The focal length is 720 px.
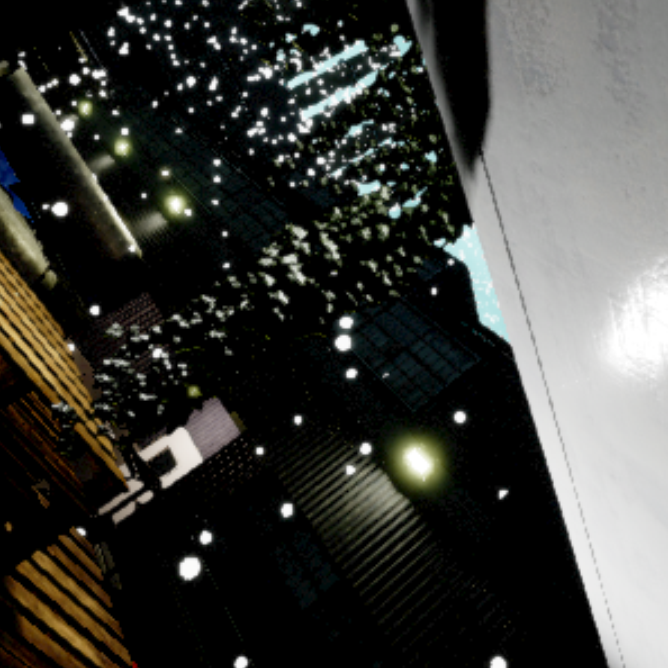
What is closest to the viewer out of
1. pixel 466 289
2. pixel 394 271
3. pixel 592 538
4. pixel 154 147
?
pixel 394 271

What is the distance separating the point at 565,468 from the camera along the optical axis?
5.02m

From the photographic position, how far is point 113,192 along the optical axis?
22.8 m

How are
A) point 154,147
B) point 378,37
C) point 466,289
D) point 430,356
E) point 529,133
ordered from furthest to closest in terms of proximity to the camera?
point 154,147, point 466,289, point 430,356, point 378,37, point 529,133

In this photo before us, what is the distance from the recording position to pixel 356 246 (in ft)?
12.3

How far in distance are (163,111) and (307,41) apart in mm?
25688

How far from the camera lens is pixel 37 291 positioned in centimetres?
1889

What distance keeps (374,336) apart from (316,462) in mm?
2865

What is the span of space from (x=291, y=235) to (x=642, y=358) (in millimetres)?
1761

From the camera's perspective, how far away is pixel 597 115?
2.43 metres

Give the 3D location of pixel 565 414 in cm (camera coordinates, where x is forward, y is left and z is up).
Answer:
(445, -145, -49)

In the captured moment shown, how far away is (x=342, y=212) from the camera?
357 cm

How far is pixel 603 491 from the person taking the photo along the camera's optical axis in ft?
15.3

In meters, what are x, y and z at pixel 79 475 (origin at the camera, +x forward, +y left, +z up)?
(17.29, 5.28, -2.82)

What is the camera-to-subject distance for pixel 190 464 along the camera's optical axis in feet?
53.4

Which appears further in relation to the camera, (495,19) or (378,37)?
(378,37)

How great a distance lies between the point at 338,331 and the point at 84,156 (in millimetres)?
15569

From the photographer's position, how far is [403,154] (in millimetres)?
3500

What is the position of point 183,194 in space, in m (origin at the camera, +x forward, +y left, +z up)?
(21.05, 4.20, 4.10)

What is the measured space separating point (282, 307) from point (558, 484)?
2763 millimetres

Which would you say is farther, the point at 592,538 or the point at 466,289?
the point at 466,289

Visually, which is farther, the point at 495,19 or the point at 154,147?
the point at 154,147

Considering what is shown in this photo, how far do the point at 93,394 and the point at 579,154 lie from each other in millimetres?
17309
